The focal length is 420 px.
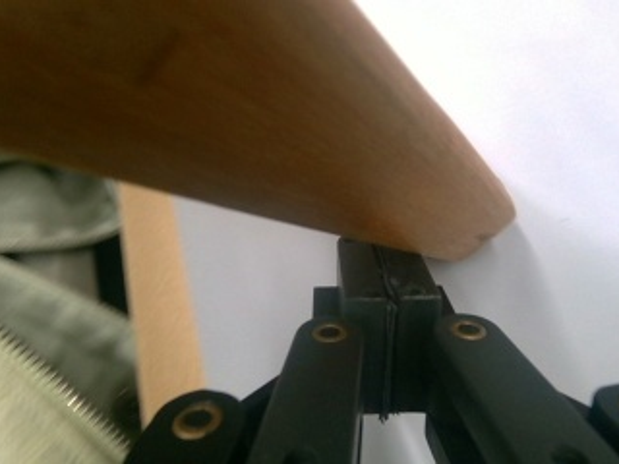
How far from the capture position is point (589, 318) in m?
0.109

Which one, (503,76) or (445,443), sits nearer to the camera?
(445,443)

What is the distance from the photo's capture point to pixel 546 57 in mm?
141

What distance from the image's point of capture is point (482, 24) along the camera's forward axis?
0.496 feet

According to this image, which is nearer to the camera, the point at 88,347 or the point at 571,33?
the point at 571,33

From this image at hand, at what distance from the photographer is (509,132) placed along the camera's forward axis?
0.133 meters

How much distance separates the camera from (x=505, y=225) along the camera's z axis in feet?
0.340

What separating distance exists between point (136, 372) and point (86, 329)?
2.7cm

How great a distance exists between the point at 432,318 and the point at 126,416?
153 millimetres

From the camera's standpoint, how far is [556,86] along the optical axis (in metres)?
0.136

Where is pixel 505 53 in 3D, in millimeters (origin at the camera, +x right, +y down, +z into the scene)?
(70, -64, 145)

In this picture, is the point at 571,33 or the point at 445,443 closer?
the point at 445,443

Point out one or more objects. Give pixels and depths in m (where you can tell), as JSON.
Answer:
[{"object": "bar", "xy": [219, 107]}, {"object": "grey-green zipped garment", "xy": [4, 387], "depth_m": 0.149}]

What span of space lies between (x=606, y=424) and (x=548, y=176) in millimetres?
91

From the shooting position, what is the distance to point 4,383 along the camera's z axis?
149 mm

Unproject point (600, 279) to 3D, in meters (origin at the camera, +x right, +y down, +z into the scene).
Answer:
(0.081, 0.013, 0.112)

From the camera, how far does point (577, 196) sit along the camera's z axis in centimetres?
12.1

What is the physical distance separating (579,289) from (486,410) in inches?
3.15
